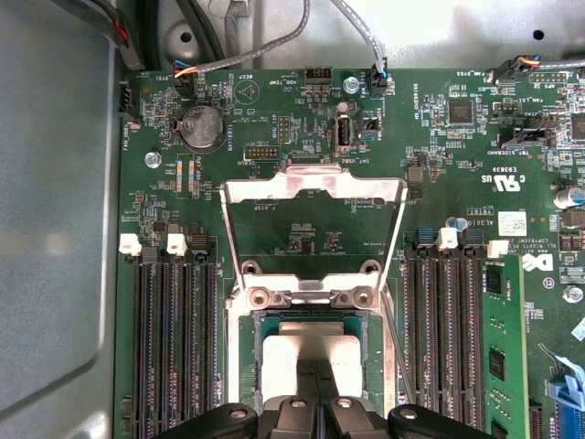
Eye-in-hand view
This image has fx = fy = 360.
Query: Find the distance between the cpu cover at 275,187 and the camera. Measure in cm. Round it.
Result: 12
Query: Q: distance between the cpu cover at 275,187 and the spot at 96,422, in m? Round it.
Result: 0.13
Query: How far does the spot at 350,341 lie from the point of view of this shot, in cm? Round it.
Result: 16
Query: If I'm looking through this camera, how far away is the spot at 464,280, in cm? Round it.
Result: 16
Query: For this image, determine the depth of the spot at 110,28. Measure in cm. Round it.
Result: 14
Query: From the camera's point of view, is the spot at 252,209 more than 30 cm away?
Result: No
